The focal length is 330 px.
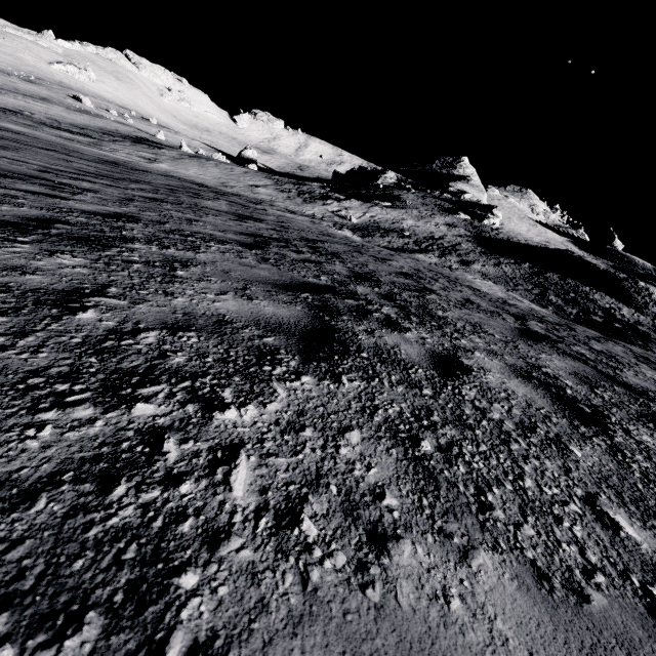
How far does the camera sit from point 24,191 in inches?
176

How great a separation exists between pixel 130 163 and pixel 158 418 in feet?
78.5

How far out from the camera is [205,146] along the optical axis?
7500 centimetres

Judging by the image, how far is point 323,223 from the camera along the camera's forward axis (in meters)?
21.9

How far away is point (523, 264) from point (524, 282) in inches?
208

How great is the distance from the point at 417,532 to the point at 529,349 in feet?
13.9

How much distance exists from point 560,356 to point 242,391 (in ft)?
15.9

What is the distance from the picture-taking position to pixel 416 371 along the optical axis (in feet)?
7.85

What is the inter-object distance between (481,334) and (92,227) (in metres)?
4.89

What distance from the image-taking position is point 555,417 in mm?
2336

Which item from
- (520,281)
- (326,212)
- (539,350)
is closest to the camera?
(539,350)

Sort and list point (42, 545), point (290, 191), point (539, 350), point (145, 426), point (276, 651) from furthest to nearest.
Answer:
1. point (290, 191)
2. point (539, 350)
3. point (145, 426)
4. point (42, 545)
5. point (276, 651)

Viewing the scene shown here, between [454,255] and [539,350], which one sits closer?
[539,350]

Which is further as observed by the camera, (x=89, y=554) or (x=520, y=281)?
(x=520, y=281)

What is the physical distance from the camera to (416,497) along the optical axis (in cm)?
118

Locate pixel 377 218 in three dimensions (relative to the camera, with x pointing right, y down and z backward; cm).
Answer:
(469, -1030, -3095)

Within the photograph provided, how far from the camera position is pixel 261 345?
2.01 m

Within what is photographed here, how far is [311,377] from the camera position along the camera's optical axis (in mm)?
1813

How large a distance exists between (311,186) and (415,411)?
3852cm

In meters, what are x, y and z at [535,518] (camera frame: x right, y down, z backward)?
(0.80, 0.74, -1.27)

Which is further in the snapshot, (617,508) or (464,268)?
(464,268)

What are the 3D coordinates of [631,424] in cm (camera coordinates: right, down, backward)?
(250, 80, -269)

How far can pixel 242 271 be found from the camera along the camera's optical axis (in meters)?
3.80
